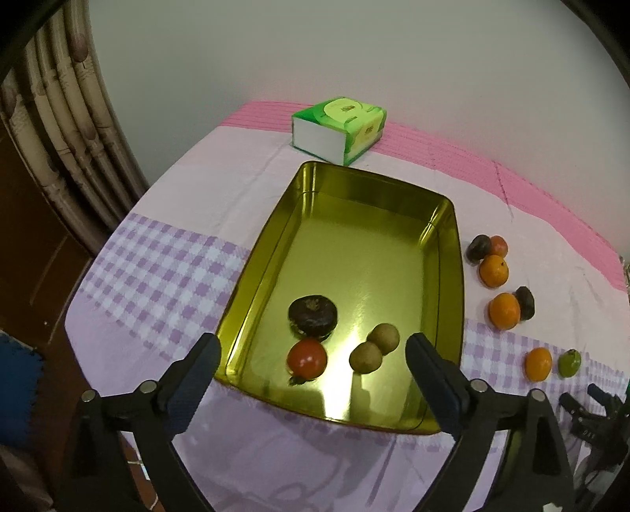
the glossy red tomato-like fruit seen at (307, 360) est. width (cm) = 3.0
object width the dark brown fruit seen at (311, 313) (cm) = 4.0
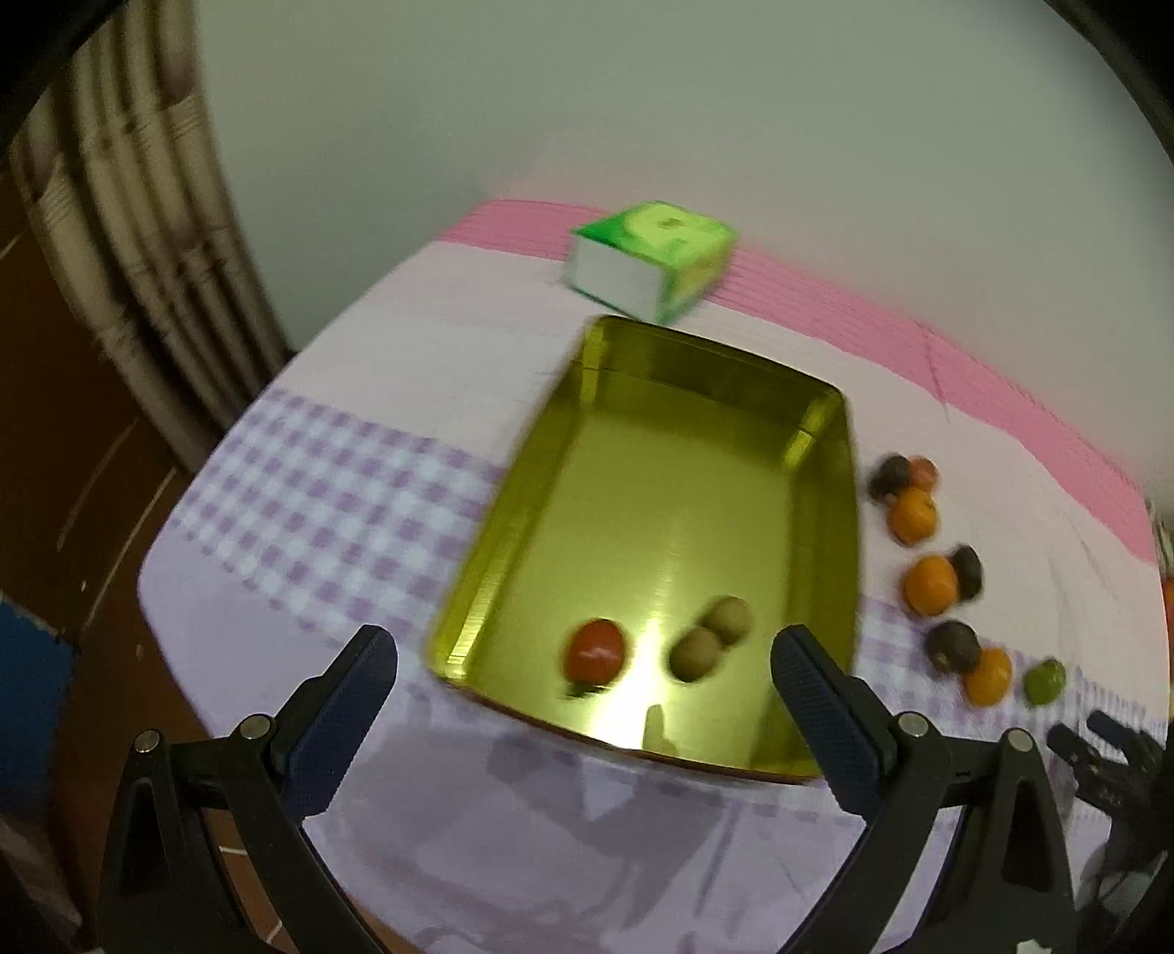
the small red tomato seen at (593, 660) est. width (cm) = 2.6
